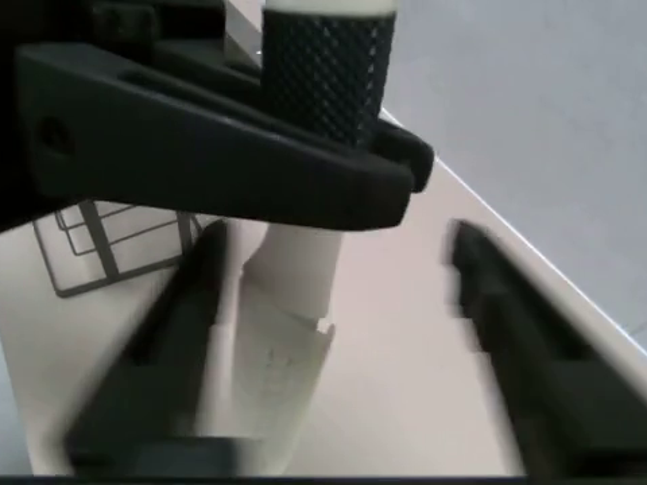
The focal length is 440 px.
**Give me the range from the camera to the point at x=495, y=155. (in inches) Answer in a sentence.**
The depth is 23.6 in.

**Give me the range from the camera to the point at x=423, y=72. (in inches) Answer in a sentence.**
The depth is 25.9 in.

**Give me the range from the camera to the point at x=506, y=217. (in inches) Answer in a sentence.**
The depth is 22.5 in.

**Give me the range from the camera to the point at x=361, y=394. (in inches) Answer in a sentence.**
The depth is 14.9 in.

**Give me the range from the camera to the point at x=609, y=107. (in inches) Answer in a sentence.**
The depth is 18.1 in.

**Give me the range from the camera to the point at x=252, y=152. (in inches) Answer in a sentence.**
The depth is 2.9 in.

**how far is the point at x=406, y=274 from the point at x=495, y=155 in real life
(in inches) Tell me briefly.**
Roughly 9.6 in in a straight line.

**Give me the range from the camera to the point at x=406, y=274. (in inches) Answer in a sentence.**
I'd say 18.7 in.

